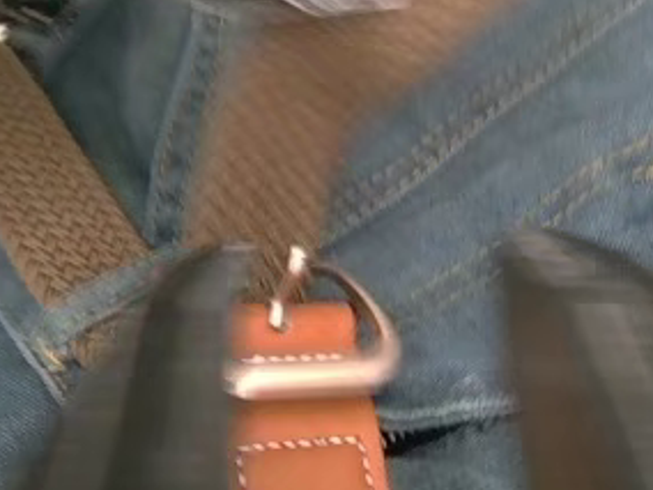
depth at the spot at <116, 422> (m) ... 0.069
depth reading for the spot at <573, 180> (m) ... 0.231
3D distance between the spot at <573, 180> and the spot at <477, 175> (m) ... 0.025
